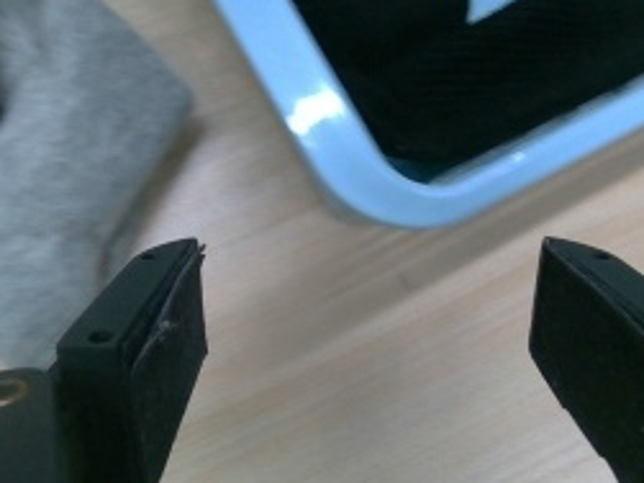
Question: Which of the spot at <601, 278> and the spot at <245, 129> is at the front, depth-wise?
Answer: The spot at <601, 278> is the nearer one.

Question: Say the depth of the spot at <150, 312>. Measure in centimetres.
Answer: 7.6 cm from the camera.

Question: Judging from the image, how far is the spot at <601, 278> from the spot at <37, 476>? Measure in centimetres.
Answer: Just about 7.8 cm.

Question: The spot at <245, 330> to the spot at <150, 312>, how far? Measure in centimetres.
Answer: I get 9.2 cm.

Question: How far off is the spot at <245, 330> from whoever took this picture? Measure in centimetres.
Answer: It's 16.6 cm away.

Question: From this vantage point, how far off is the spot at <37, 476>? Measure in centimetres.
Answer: The depth is 5.2 cm.

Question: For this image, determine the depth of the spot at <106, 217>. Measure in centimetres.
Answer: Close to 13.8 cm.

